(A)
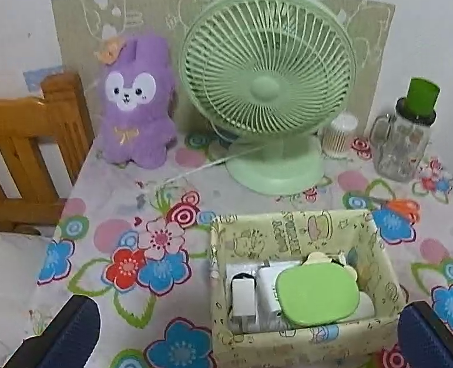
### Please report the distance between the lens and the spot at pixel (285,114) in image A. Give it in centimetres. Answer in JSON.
{"estimate_cm": 44}

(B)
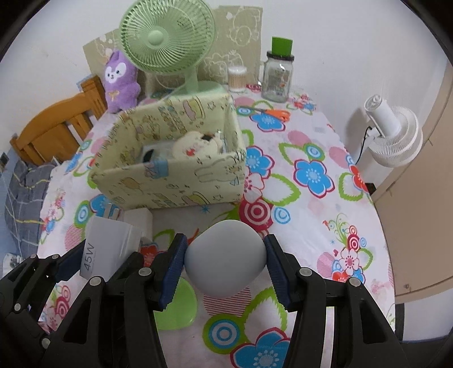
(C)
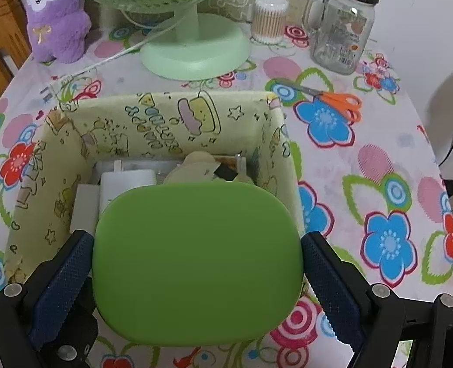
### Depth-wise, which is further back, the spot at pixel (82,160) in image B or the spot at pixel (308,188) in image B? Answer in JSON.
{"estimate": "spot at pixel (82,160) in image B"}

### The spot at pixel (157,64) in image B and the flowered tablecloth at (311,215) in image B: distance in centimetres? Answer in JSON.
{"estimate_cm": 41}

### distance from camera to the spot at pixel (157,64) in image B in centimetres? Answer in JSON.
{"estimate_cm": 27}

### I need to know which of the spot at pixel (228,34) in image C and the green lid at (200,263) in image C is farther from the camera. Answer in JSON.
{"estimate": "spot at pixel (228,34) in image C"}

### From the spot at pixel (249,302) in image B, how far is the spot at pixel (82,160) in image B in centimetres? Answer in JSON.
{"estimate_cm": 48}

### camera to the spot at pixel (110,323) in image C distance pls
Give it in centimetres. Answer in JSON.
{"estimate_cm": 9}

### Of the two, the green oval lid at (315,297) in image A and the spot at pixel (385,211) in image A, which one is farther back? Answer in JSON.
{"estimate": "spot at pixel (385,211) in image A"}

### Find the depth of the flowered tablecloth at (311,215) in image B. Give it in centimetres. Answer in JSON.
{"estimate_cm": 24}

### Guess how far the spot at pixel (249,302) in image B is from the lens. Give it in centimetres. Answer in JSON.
{"estimate_cm": 18}

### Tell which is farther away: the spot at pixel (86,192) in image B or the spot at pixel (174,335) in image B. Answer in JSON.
{"estimate": "spot at pixel (86,192) in image B"}

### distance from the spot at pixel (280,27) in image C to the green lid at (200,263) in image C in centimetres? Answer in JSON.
{"estimate_cm": 39}

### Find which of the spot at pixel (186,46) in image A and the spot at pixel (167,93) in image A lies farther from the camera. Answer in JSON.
{"estimate": "spot at pixel (167,93) in image A"}

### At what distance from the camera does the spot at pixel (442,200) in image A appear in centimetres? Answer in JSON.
{"estimate_cm": 57}

